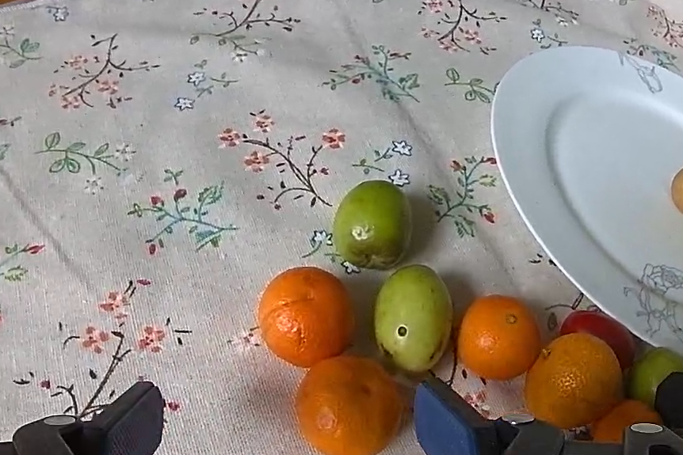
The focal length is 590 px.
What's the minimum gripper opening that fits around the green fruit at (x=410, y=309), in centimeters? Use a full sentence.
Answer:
To grasp the green fruit at (x=410, y=309), the gripper must open about 2.6 centimeters.
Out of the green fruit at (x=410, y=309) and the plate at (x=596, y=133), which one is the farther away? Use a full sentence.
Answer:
Between the plate at (x=596, y=133) and the green fruit at (x=410, y=309), the one that lies farther from the camera is the plate.
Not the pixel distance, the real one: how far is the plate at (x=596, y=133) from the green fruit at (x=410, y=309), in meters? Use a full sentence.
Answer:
As the crow flies, the plate at (x=596, y=133) to the green fruit at (x=410, y=309) is 0.167 meters.
